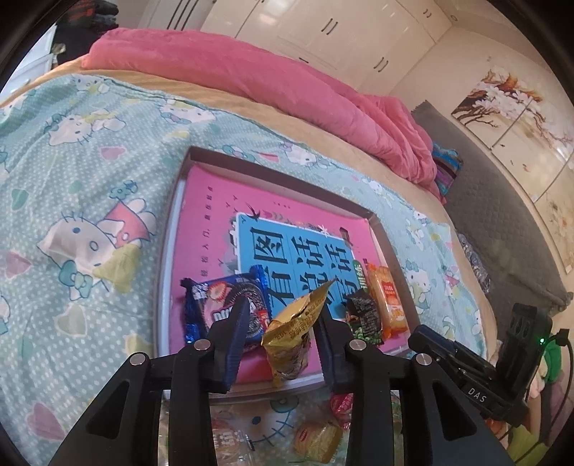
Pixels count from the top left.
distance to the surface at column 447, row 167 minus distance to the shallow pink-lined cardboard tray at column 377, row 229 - 899mm
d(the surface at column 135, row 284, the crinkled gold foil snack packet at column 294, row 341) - 119mm
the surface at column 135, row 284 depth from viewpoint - 133mm
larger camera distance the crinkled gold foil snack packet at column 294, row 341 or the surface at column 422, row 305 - the surface at column 422, row 305
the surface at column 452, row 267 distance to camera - 492mm
